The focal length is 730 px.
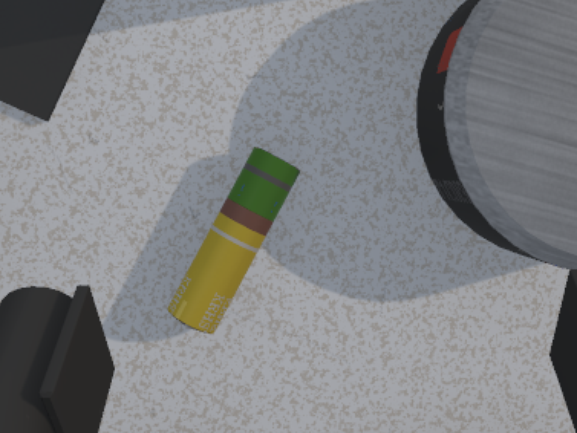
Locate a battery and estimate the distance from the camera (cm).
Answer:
(233,240), 19.1 cm

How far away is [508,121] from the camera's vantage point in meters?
0.174

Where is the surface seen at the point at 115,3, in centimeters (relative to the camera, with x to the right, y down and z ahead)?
(-4.7, -5.8, 19.8)

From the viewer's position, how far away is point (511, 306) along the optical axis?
21.5 cm

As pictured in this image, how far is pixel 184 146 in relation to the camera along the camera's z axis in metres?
0.202

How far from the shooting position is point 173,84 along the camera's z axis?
0.659ft

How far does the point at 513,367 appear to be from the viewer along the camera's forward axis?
8.51 inches

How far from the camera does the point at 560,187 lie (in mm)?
177

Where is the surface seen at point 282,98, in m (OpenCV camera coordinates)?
(-0.002, -0.033, 0.204)

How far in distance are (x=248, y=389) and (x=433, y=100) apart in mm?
96

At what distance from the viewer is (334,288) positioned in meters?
0.209

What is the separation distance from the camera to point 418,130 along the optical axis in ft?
0.663
